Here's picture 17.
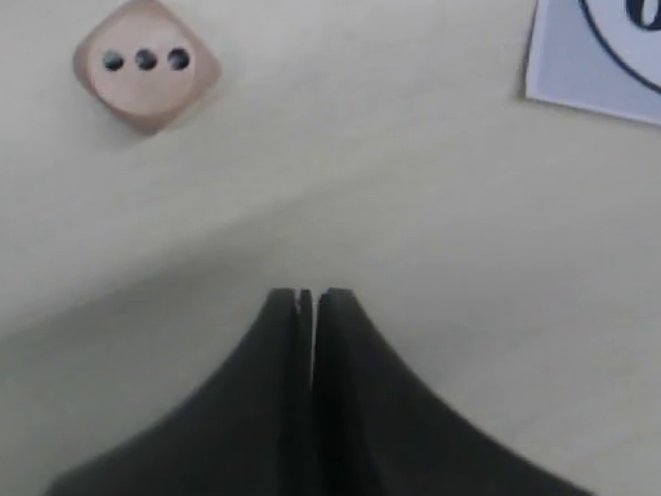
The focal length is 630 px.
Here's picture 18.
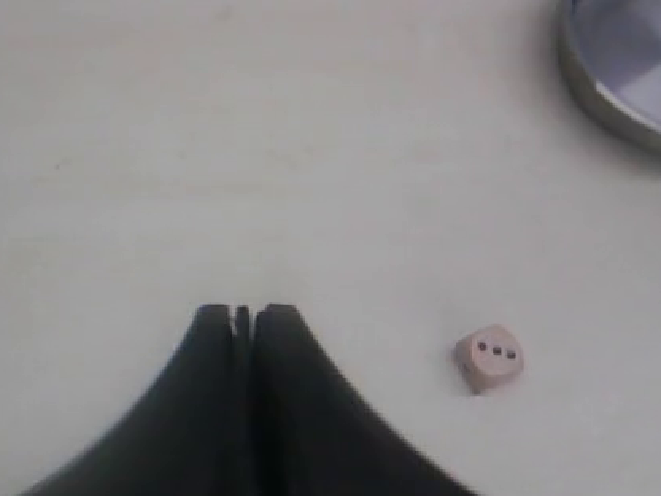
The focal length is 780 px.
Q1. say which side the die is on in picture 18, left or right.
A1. Right.

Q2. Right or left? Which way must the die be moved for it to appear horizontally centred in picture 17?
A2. Right.

